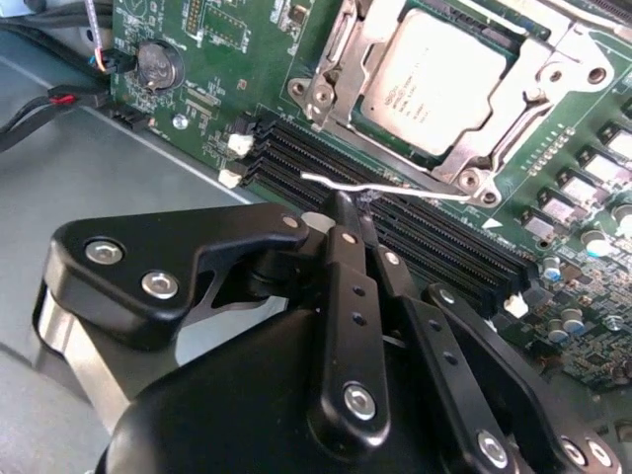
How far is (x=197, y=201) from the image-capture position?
0.20 metres

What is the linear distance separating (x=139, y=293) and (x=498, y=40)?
0.14 metres

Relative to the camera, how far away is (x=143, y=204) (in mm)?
181

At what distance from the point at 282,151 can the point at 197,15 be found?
0.07 meters

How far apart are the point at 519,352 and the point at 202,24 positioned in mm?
222

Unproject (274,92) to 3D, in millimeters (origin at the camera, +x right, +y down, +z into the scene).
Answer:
(-18, -64, 174)

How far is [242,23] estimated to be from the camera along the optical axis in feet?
0.53

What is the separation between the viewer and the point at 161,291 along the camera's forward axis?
71mm

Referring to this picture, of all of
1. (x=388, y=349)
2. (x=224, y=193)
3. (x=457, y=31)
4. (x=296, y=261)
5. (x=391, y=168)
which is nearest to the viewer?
(x=388, y=349)

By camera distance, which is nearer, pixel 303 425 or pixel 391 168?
pixel 303 425

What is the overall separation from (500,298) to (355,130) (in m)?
0.10

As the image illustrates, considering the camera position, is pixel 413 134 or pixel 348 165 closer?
pixel 413 134

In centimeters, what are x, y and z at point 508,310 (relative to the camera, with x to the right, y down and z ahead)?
(8.5, 3.3, 17.1)

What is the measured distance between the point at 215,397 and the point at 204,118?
163mm

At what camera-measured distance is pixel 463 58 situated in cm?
13.4

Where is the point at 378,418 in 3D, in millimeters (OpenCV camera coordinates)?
(10, 29, 62)

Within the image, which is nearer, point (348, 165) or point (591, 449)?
point (591, 449)

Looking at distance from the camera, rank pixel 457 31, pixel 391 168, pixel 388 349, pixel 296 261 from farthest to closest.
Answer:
pixel 391 168
pixel 457 31
pixel 296 261
pixel 388 349

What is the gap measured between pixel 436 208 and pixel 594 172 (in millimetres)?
60

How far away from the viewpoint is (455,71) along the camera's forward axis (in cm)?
13.7

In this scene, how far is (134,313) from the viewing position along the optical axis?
6.6 cm

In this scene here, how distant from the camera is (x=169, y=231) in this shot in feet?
0.28

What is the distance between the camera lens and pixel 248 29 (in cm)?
16.3
